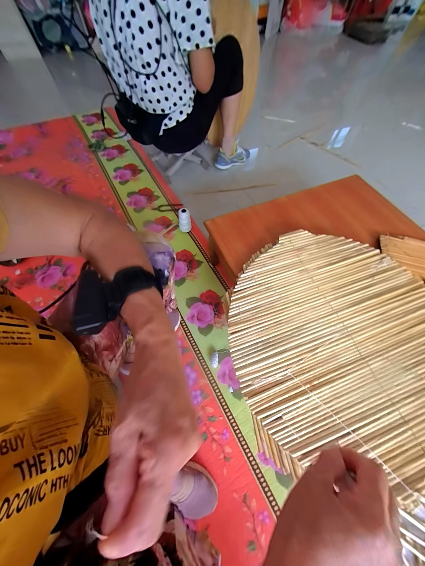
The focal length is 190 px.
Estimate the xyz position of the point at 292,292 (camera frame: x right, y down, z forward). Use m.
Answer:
(0.212, 0.025, 0.515)

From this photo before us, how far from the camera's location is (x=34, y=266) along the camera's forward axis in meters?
0.76

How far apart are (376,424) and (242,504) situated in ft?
1.32

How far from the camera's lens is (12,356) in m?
0.19

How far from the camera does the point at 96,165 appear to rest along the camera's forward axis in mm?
1006

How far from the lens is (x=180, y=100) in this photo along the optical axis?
0.68 meters

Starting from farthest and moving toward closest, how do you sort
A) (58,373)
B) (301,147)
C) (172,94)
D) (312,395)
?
(301,147)
(172,94)
(312,395)
(58,373)

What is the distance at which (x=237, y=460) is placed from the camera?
541 mm

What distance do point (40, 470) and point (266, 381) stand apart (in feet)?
1.24

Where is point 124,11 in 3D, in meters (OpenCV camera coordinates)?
(-0.197, -0.611, 0.434)

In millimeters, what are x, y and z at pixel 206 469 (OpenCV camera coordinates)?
(-16, 516, 532)

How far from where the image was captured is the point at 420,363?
43.3 cm

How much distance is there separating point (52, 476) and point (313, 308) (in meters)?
0.54

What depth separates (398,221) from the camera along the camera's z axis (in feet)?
2.12

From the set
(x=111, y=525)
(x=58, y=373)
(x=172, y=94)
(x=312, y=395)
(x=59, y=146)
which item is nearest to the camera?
(x=111, y=525)

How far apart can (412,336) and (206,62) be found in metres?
1.01

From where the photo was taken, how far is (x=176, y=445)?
5.47 inches

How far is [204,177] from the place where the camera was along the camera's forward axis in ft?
3.53

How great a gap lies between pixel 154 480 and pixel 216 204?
1116 mm

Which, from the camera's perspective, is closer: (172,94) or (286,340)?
(286,340)

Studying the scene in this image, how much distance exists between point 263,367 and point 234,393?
0.799 feet

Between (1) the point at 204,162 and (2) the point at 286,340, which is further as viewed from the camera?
(1) the point at 204,162
